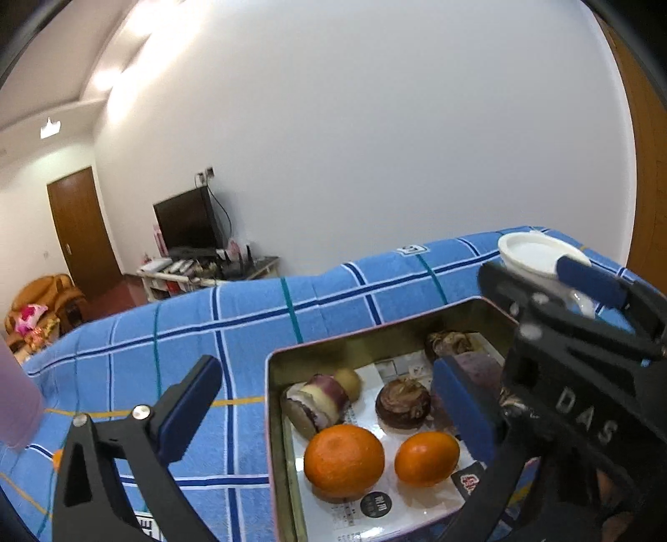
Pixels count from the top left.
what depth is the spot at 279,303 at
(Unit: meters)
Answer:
0.252 meters
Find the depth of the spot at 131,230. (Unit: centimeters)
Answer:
251.8 centimeters
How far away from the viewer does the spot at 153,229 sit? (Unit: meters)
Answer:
2.183 meters
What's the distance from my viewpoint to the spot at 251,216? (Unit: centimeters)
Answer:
152.4 centimeters
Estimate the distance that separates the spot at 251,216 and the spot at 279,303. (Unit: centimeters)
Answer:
141.8 centimeters
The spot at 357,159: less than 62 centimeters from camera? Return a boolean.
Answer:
false
